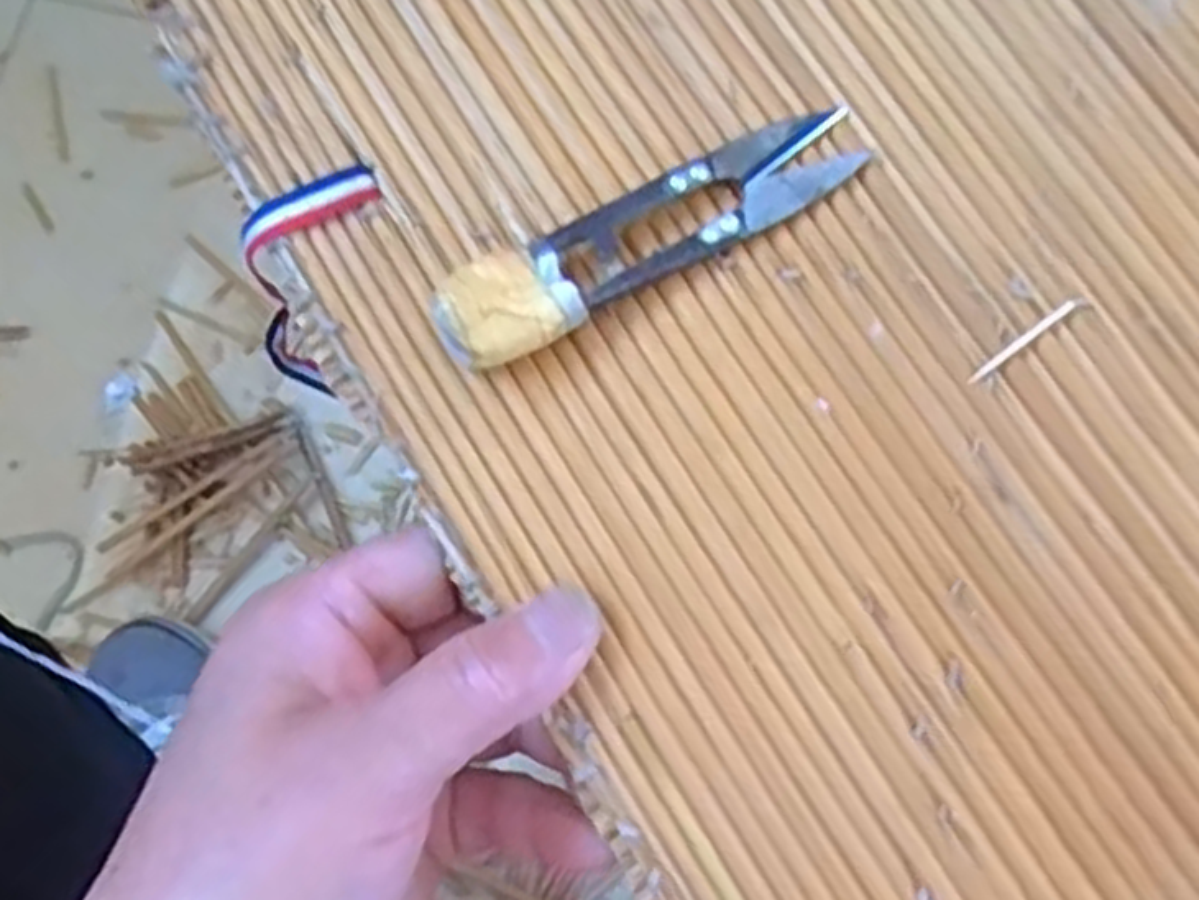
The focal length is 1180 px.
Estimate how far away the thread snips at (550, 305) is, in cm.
25.5
